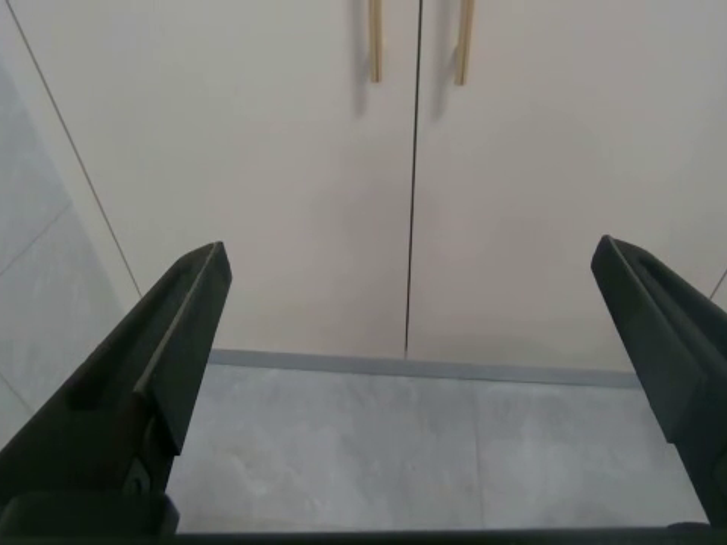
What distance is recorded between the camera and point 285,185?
1.931ft

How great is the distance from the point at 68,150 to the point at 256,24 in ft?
0.948

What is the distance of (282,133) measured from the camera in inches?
21.45

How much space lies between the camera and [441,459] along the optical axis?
77.3cm

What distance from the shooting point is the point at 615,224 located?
1.891 feet

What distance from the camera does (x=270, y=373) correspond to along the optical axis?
90.6 cm

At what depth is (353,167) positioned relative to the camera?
565mm

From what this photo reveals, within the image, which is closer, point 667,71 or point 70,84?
point 667,71

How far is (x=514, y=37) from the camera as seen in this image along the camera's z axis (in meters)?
0.454

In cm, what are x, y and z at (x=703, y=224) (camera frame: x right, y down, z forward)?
(40.1, -5.6, 56.0)

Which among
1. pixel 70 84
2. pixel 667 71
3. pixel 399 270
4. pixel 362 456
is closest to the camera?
pixel 667 71

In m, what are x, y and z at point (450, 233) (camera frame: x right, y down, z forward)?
(0.109, -0.048, 0.613)

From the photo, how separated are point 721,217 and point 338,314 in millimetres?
504

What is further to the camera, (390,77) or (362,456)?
(362,456)

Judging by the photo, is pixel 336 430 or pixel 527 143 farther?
pixel 336 430

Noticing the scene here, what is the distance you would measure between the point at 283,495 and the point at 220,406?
20.5cm

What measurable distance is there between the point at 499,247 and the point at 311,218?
241 mm

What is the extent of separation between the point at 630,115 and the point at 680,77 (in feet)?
0.173

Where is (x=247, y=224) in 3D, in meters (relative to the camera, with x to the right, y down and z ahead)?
(-0.149, -0.060, 0.633)

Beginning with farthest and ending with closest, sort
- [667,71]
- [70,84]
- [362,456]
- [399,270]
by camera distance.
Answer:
[362,456], [399,270], [70,84], [667,71]

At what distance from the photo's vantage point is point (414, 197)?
58.4 centimetres

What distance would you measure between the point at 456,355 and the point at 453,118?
1.272 ft

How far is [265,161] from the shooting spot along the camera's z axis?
0.570m
